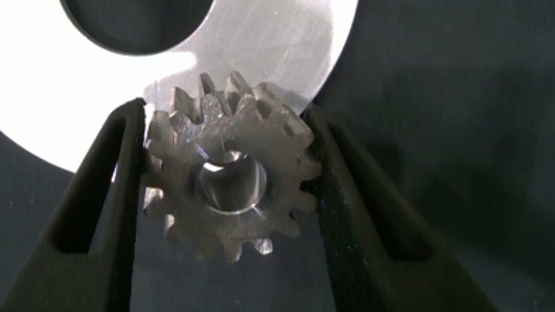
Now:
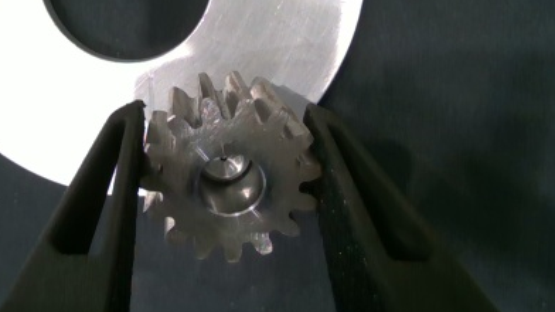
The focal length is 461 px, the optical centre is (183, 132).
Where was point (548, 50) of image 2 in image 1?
[535, 58]
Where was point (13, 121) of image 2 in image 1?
[30, 122]
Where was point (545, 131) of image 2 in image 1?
[534, 135]
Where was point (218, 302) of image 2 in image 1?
[222, 299]
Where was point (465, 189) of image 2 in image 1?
[458, 190]
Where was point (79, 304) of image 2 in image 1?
on the gripper
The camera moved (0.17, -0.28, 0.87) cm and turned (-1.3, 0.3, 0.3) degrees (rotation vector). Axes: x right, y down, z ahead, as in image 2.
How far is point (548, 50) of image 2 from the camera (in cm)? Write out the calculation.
In image 1: (535, 58)
Lens distortion: small
With the camera's turn undone = (535, 58) rotated by (1.3, -0.3, -0.3) degrees = (532, 46)
Disparity in x = 532 - 548 = -16 px
Pixels from centre = 532 - 183 = 349 px
Depth = (focal length * move right - pixels from centre * move ahead) / disparity = (461 * 0.17 - 349 * 0.87) / (-16) = (78.37 - 303.63) / (-16) = -225.26 / (-16) = 14.1 cm
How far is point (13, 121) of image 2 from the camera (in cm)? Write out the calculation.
In image 1: (30, 122)
Lens distortion: small
With the camera's turn undone = (30, 122) rotated by (1.3, -0.3, -0.3) degrees = (27, 112)
Disparity in x = 27 - 13 = 14 px
Pixels from centre = 27 - 183 = -156 px
Depth = (focal length * move right - pixels from centre * move ahead) / disparity = (461 * 0.17 - (-156) * 0.87) / 14 = (78.37 - (-135.72)) / 14 = 214.09 / 14 = 15.3 cm
